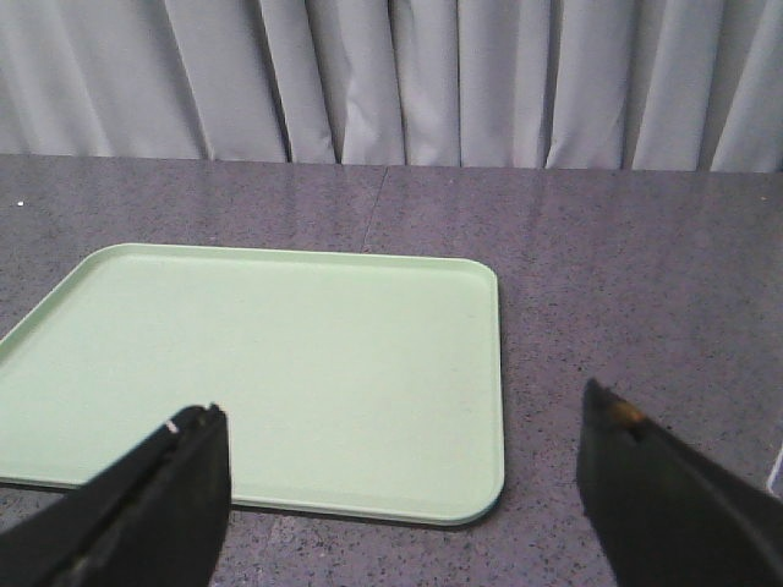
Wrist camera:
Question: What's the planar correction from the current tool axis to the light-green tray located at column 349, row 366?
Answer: 1.3 inches left, 5.5 inches down.

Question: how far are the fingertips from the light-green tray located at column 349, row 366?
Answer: 12.7 inches.

